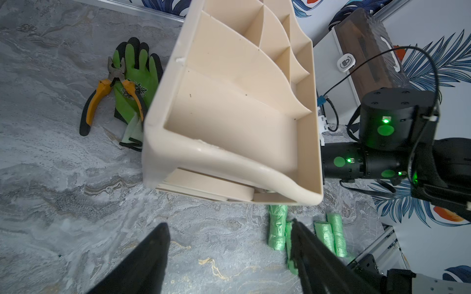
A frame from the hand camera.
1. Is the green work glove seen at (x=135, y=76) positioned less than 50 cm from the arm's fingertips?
Yes.
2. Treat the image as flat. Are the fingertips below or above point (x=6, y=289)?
Above.
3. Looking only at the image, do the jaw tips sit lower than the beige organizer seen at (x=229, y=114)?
Yes.
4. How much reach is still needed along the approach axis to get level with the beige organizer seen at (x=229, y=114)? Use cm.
9.0 cm.
